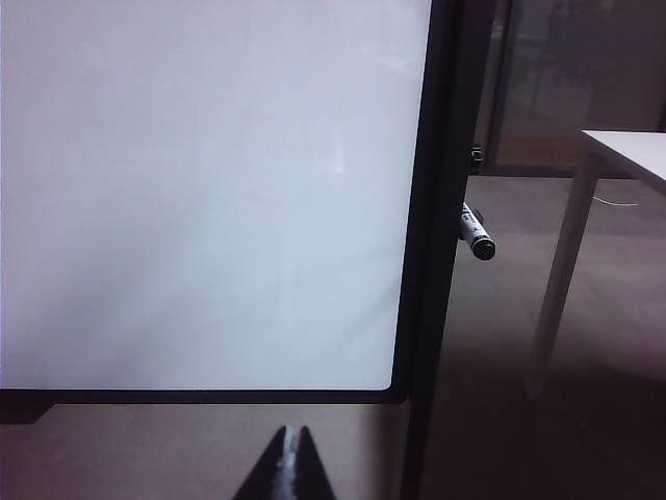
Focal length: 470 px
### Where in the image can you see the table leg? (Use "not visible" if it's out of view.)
(557, 293)

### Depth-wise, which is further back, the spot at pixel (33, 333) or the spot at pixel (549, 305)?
The spot at pixel (549, 305).

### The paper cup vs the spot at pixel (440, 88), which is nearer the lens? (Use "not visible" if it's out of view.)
not visible

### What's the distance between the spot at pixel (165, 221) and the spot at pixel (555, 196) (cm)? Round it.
275 cm.

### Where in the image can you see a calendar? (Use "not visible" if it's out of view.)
not visible

